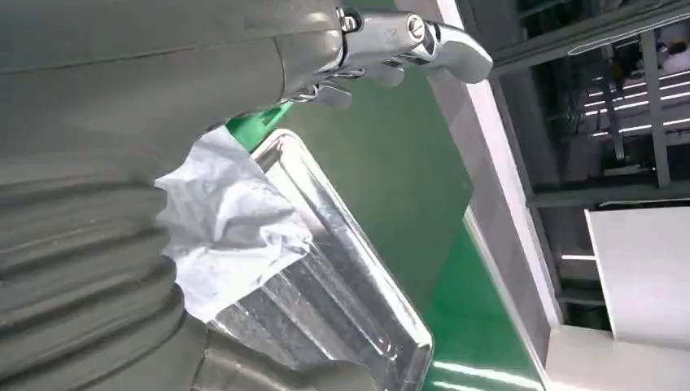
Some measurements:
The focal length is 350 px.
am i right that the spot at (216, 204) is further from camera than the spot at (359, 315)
No.
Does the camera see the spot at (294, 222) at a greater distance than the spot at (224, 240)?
Yes.
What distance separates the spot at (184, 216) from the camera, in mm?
140
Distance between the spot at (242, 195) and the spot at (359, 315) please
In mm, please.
231
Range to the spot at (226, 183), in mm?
152
